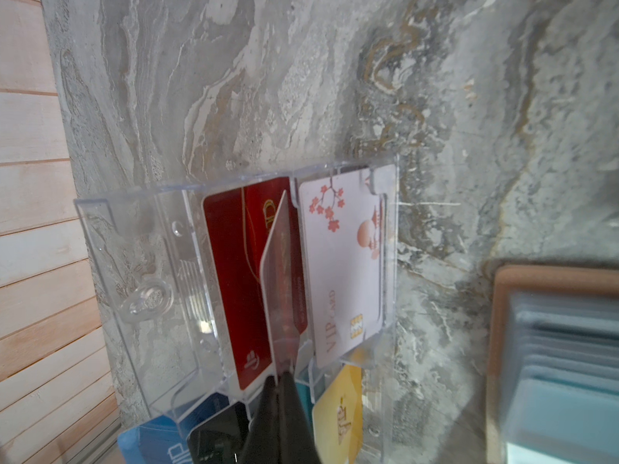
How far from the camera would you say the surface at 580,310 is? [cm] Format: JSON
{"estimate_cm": 10.7}

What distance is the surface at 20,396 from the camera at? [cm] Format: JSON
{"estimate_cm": 33.8}

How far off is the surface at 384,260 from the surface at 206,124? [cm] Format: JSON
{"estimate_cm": 14.2}

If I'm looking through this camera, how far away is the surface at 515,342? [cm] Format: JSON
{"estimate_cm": 11.1}

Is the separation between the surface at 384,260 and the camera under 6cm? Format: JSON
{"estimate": false}

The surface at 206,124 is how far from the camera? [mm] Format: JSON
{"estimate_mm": 174}

